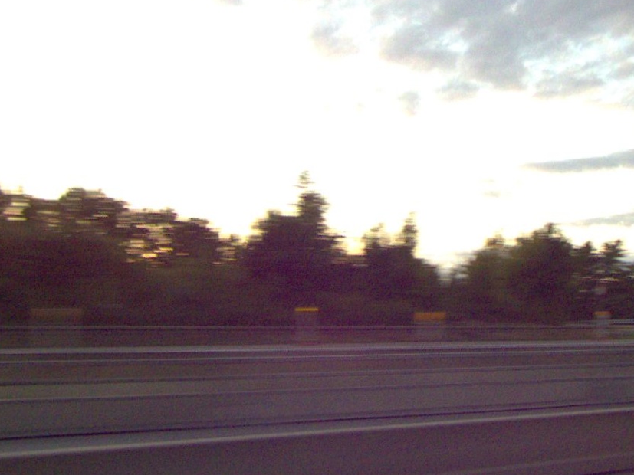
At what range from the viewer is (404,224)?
47005 millimetres

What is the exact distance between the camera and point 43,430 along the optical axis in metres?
8.56

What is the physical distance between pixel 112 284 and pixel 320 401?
25.2 meters

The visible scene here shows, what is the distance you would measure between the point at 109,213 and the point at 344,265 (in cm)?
2077

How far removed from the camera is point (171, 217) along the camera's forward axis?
59157mm

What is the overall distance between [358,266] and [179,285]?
1282 cm

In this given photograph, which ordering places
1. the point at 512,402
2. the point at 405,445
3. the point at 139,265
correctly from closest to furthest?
the point at 405,445, the point at 512,402, the point at 139,265

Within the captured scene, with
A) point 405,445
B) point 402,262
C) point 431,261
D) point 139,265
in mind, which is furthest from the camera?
point 431,261

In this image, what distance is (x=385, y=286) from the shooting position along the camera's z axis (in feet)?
138

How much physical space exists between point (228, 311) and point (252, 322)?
1.28 metres

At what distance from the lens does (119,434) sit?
8536 millimetres

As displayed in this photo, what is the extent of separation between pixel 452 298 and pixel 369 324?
7.84 metres

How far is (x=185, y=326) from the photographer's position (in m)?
30.2

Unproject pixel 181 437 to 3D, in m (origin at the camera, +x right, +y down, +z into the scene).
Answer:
(-1.49, 2.12, 8.27)

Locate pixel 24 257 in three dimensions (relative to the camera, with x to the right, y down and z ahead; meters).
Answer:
(-11.98, 0.85, 31.90)

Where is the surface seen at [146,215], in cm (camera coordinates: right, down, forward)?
(-1281, -148, 5800)

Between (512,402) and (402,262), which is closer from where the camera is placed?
(512,402)

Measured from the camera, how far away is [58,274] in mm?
32066

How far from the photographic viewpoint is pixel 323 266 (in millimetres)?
39899

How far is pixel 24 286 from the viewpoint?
31.2m

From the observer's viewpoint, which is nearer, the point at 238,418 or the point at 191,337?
the point at 238,418

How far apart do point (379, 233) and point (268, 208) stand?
10.1 meters

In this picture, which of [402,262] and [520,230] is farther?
[520,230]
